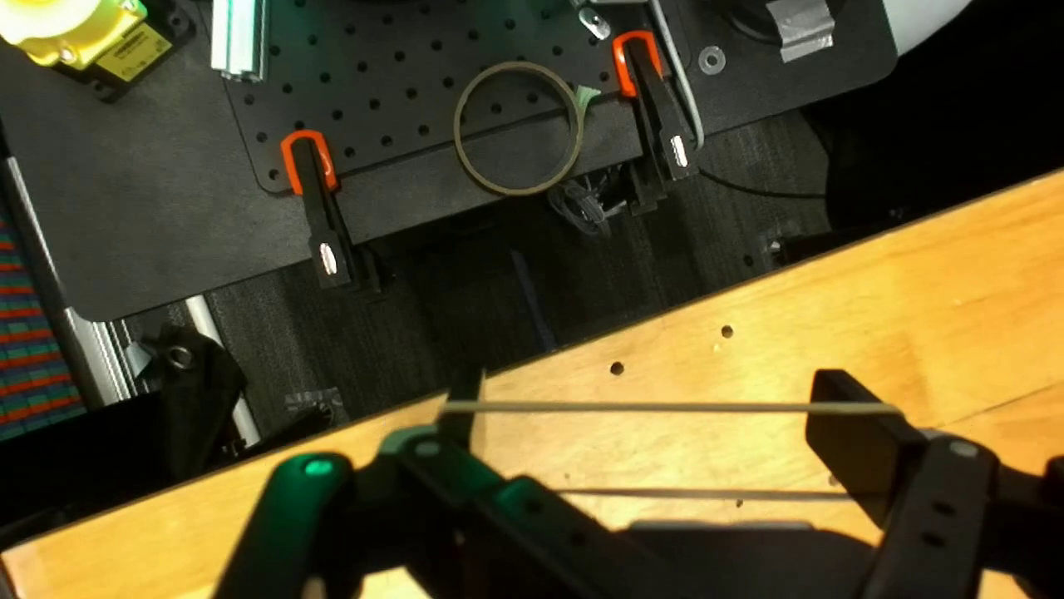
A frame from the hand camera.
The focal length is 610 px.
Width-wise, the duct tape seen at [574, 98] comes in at 0.091 m.
